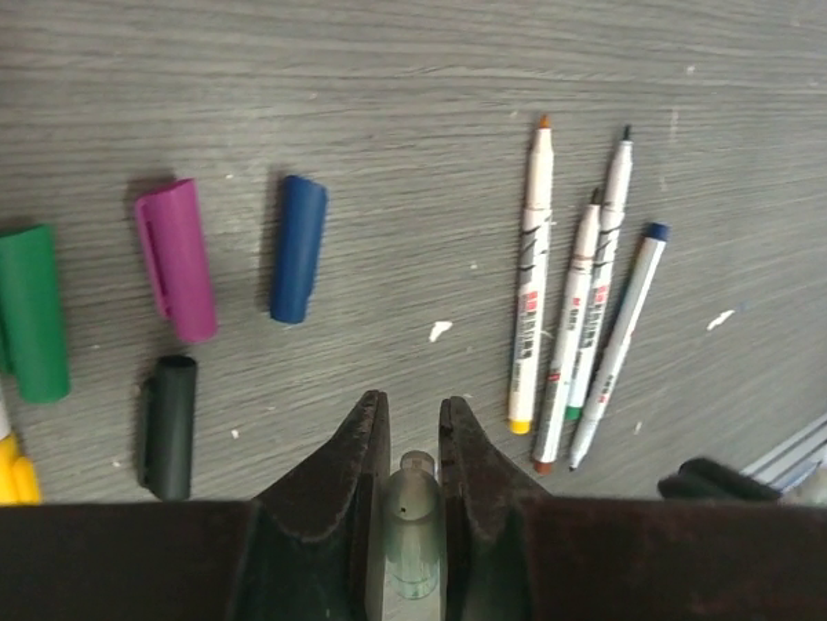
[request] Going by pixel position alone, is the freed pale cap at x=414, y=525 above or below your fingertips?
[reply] Below
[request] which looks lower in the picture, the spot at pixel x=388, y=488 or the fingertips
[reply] The spot at pixel x=388, y=488
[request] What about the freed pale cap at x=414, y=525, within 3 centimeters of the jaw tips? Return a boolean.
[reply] False
